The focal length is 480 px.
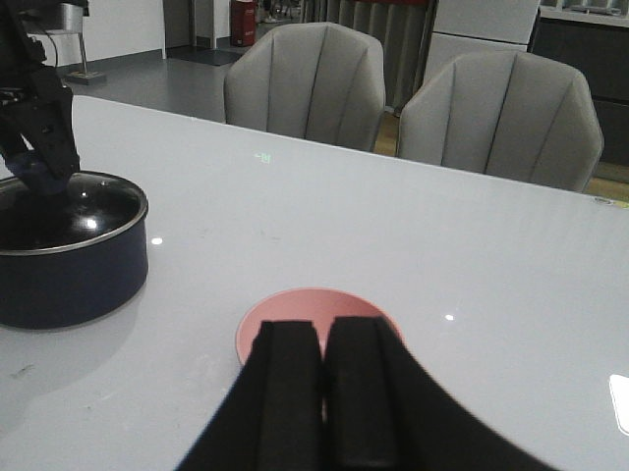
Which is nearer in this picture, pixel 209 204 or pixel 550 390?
pixel 550 390

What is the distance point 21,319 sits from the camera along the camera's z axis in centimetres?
43.9

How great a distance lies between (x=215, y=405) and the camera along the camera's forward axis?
15.46 inches

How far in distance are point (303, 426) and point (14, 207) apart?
0.461 m

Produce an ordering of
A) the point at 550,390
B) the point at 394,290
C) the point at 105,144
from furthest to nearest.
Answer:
the point at 105,144 > the point at 394,290 > the point at 550,390

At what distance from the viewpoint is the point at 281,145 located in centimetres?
95.3

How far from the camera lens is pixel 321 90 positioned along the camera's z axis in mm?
1410

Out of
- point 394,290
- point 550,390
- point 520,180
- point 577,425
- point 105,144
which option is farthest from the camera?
point 520,180

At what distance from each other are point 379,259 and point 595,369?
0.828 feet

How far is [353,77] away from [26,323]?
109.5 cm

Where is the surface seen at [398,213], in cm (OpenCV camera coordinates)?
(13.1, -1.6, 73.0)

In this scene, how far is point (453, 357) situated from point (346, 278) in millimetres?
153

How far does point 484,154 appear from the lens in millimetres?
1291

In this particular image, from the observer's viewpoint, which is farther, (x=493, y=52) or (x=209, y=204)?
(x=493, y=52)

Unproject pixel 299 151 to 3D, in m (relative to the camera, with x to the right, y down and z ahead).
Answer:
(-0.024, -0.140, 0.928)

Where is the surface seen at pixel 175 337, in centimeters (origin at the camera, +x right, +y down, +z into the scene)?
(-12.8, 10.6, 45.6)

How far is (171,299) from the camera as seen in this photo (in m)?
0.504

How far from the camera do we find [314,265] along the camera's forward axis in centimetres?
58.7

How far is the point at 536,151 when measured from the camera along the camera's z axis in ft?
3.978

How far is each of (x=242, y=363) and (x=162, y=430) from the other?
0.075 m

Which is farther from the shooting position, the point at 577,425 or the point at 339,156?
the point at 339,156

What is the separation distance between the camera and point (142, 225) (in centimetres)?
47.9

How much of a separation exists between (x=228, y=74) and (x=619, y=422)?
1.235m
